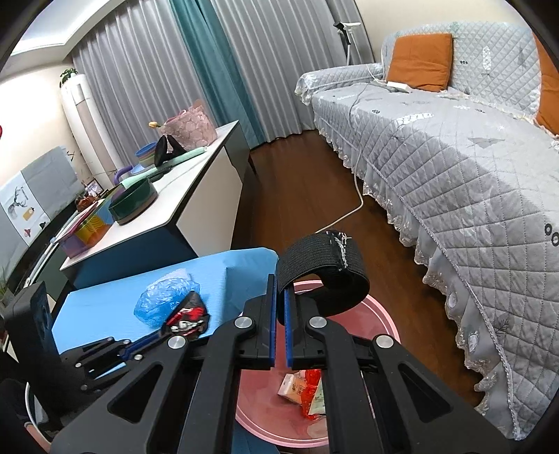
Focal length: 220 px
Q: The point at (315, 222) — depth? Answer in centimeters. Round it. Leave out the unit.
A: 89
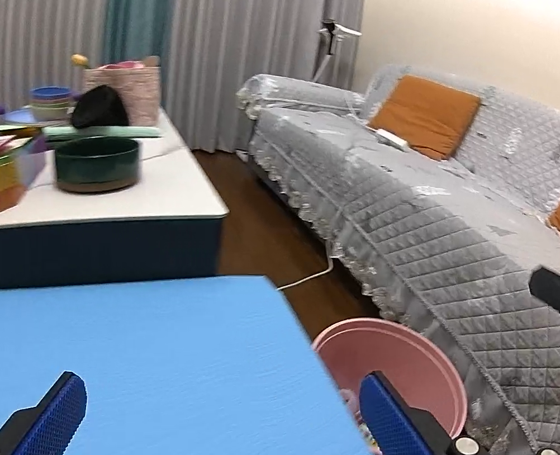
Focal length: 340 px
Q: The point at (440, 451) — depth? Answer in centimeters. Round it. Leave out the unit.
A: 6
